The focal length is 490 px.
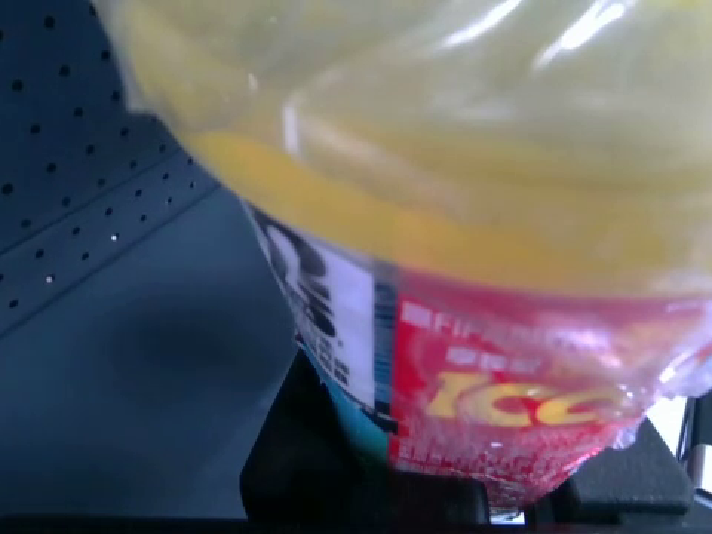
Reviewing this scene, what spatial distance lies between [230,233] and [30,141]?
0.155 meters

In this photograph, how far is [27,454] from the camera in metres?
0.262

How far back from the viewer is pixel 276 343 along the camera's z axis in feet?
1.124

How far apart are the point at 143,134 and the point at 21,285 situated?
0.391 ft

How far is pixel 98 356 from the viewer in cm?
30.8

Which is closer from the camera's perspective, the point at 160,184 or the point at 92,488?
the point at 92,488

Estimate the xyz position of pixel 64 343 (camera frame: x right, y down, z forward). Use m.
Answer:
(-0.178, 0.047, 0.311)

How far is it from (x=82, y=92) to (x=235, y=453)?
0.219 meters

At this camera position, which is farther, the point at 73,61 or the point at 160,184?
the point at 160,184

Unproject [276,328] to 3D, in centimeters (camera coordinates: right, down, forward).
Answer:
(-5.5, 4.4, 35.1)

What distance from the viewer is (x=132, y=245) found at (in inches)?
14.63

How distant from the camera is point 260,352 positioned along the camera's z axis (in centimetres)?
33.4

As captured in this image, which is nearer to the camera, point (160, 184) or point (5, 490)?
point (5, 490)

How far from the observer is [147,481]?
0.263 metres

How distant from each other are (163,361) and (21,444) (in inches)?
3.16

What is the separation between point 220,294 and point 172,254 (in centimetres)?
5.0

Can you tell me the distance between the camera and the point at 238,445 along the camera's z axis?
28.7 cm

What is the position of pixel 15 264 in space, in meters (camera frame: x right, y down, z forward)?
(-0.197, -0.001, 0.298)

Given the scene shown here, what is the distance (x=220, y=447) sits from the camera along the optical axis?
28.4 cm

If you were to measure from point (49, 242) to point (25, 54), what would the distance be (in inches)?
4.40

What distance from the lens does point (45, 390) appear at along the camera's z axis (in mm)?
287
